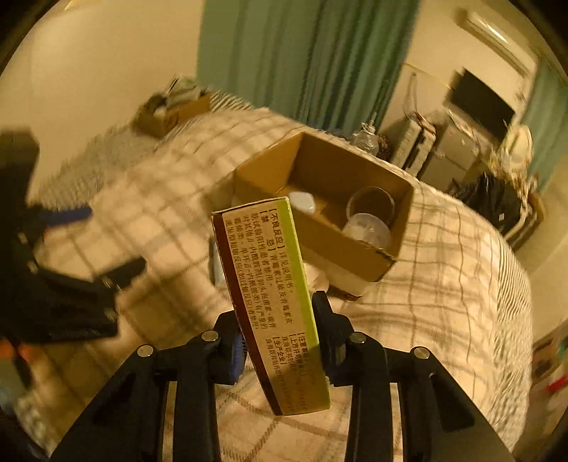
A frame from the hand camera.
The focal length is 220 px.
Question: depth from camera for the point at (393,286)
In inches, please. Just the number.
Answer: 11.1

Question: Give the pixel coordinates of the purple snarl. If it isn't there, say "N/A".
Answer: N/A

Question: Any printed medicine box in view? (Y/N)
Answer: Y

